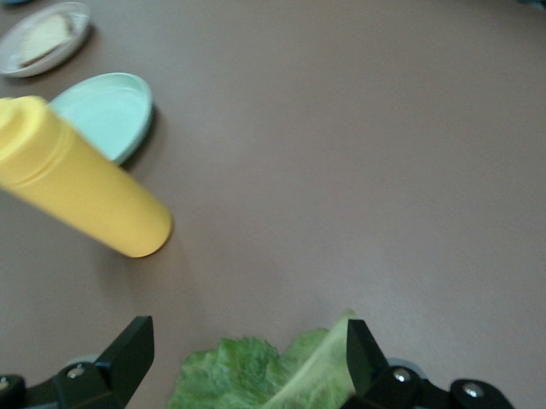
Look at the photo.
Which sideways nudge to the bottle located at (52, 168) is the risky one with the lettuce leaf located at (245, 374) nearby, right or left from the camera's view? right
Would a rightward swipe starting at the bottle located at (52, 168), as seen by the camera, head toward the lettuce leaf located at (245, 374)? yes
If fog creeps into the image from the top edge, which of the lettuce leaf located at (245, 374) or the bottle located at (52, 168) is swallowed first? the bottle
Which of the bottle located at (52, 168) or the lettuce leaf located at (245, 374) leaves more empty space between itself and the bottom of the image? the bottle
